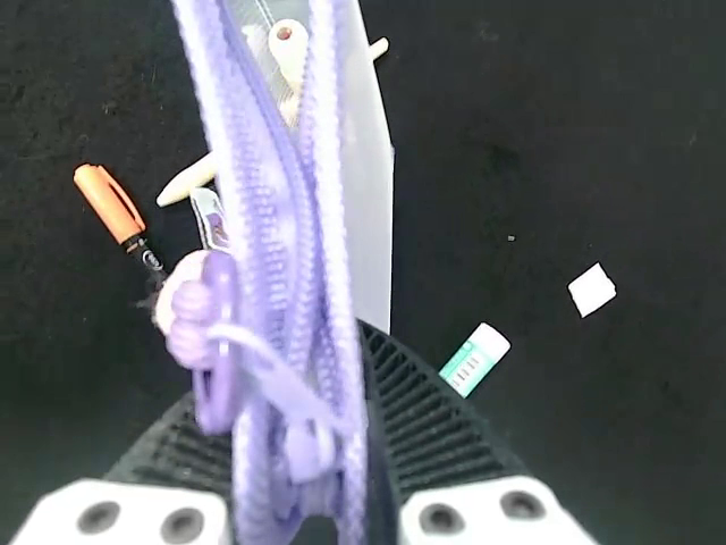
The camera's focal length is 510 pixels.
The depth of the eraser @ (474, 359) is 282 mm.
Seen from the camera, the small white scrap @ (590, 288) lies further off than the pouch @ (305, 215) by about 195 mm.
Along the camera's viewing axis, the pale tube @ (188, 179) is 265 mm out.
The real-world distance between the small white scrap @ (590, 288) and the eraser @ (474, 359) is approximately 81 mm.
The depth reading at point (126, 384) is 271 mm.
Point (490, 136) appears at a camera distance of 287 mm.
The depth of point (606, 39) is 292 mm.
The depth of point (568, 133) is 292 mm.
